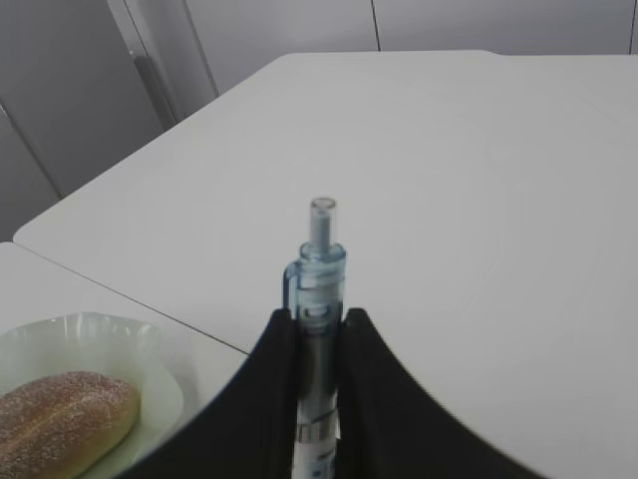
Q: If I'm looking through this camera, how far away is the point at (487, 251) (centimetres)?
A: I'd say 40.2 cm.
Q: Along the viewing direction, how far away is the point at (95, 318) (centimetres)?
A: Looks like 36.7 cm.
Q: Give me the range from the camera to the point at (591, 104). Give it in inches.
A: 21.7 in.
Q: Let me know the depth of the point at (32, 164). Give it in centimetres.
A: Maybe 100.9 cm.
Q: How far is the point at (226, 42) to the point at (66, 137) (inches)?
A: Roughly 16.1 in in a straight line.
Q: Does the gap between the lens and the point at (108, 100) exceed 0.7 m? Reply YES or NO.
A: YES
